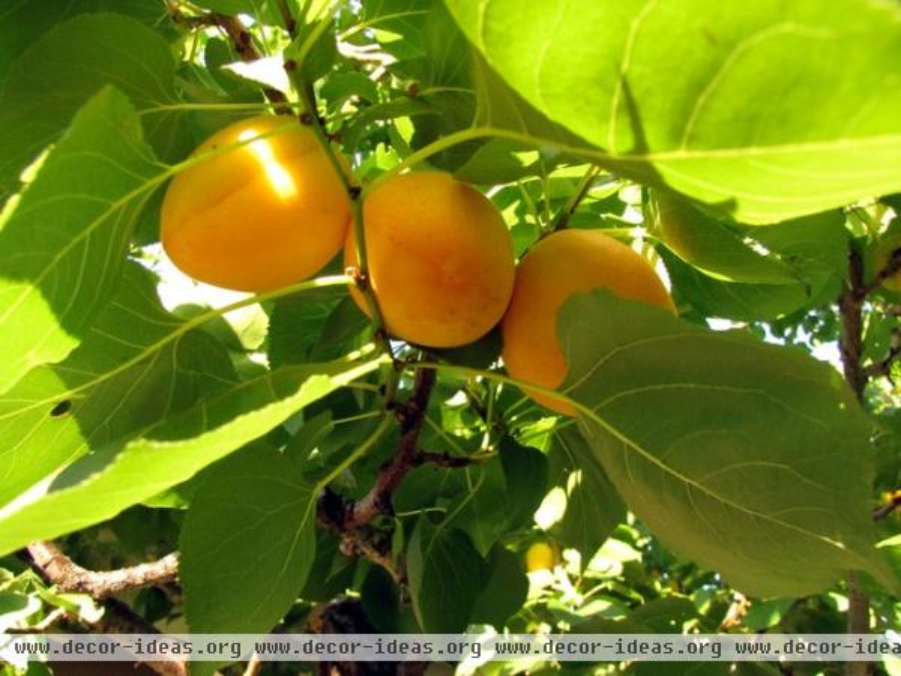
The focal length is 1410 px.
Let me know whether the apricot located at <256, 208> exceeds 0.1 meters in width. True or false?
False.
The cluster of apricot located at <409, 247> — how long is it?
0.124 meters.
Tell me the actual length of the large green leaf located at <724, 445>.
0.099 meters.
